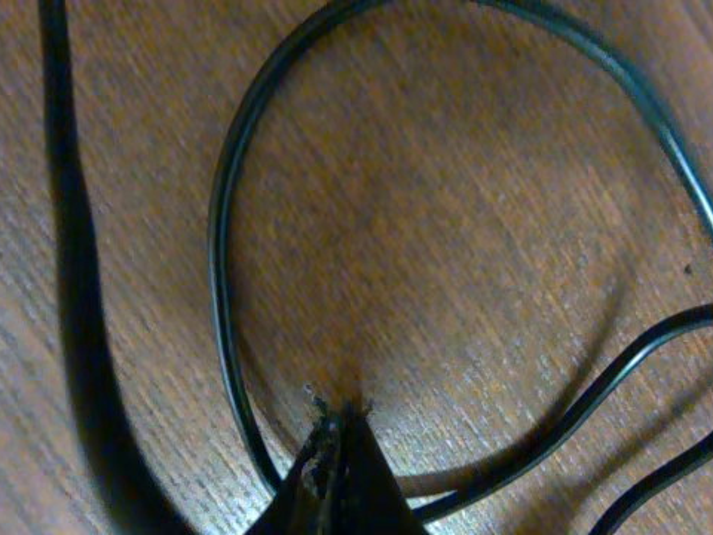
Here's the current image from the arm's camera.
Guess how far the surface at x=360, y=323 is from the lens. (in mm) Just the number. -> 92
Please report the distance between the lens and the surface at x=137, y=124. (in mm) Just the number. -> 82
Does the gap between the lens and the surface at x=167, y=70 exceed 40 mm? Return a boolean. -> True
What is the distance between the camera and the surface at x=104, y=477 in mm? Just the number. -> 96
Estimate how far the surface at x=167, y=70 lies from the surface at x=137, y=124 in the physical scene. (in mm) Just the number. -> 10
